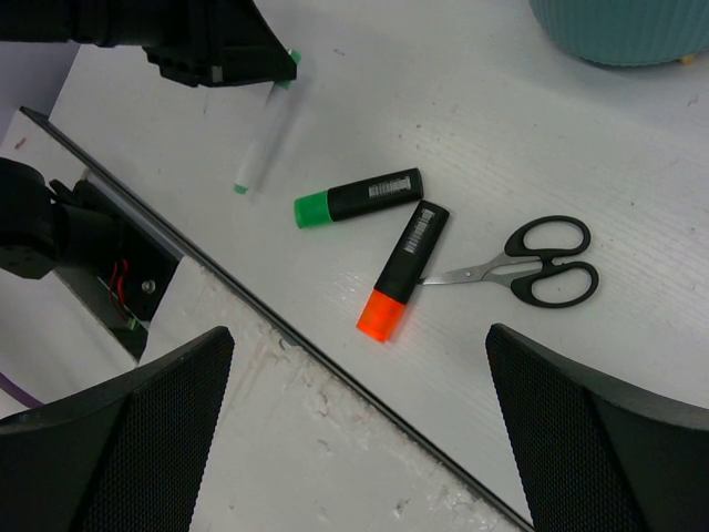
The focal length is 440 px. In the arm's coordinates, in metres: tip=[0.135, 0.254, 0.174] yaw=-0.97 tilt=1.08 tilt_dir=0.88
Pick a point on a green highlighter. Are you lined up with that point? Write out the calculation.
Green highlighter: at (357, 198)
Where the gripper would land, going straight down: (473, 328)
Offset right in the picture: about -0.079 m
Offset up in the picture: about 0.097 m
Picture right, in the arm's axes = (cos(yaw), sin(yaw)) = (cos(-0.97), sin(-0.97)) = (0.565, -0.825)
Picture up, in the arm's axes = (-sin(yaw), cos(yaw)) = (0.825, 0.565)
Move = offset right * picture right + offset up * picture up = -0.079 * (0.565, -0.825) + 0.097 * (0.825, 0.565) = (0.035, 0.120) m
Target = tip + move = (0.135, 0.254) + (0.035, 0.120) = (0.170, 0.374) m
Distance to move = sqrt(0.035^2 + 0.120^2) = 0.125 m
Lined up (within 0.02 m)? 0.125 >= 0.02, so no
